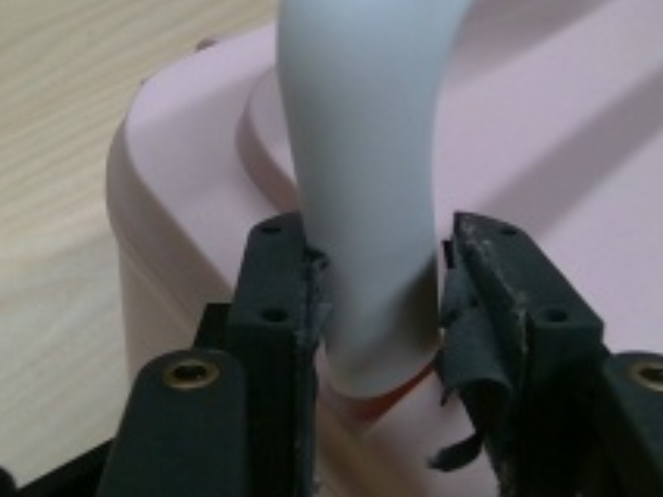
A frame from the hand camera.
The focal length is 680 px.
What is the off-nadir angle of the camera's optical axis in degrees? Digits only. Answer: 35
